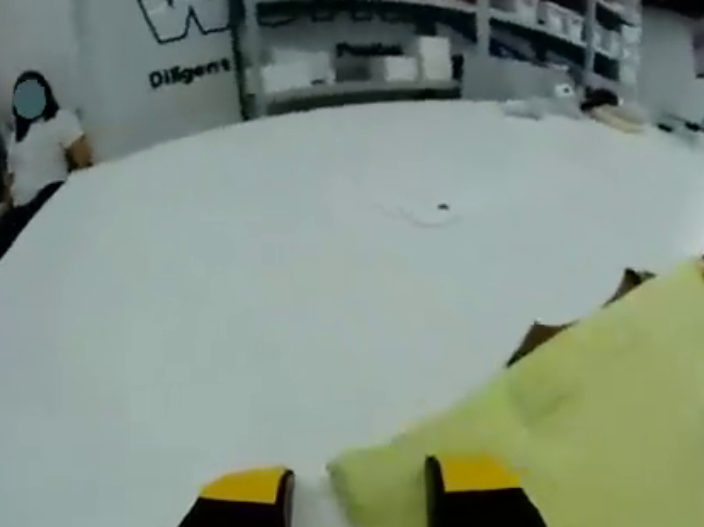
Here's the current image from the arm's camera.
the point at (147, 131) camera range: 1.924 m.
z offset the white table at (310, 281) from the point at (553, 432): 0.105 m.
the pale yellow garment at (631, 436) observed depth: 0.110 m.
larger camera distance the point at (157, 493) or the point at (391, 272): The point at (391, 272).
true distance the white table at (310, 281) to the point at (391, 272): 0.052 m.
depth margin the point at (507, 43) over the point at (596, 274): 2.525 m.
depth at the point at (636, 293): 0.185 m.
